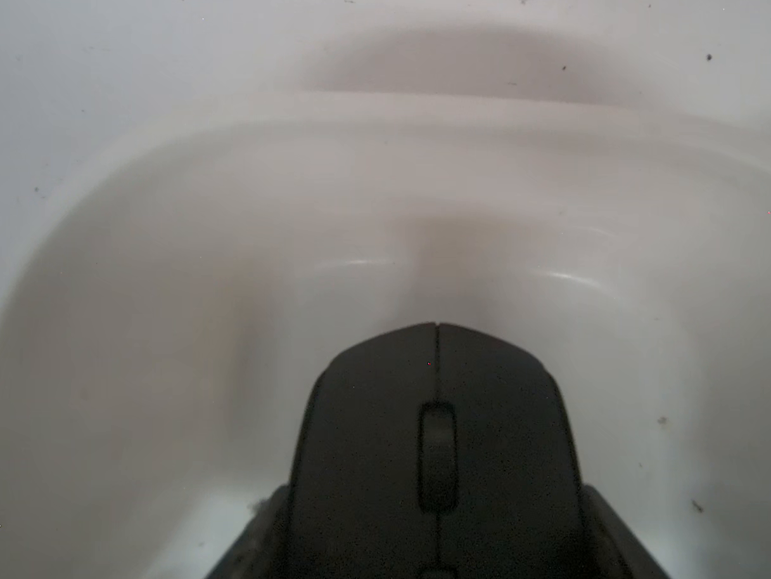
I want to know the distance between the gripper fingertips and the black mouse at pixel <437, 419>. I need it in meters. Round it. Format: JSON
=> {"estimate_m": 0.03}
